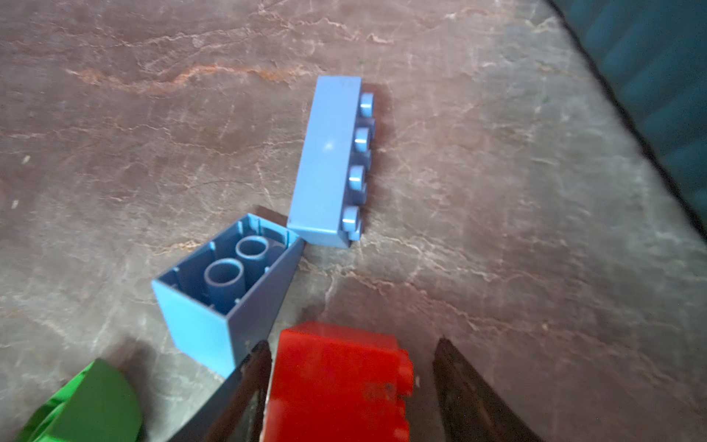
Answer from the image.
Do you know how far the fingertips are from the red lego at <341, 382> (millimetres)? Estimated at 18 millimeters.
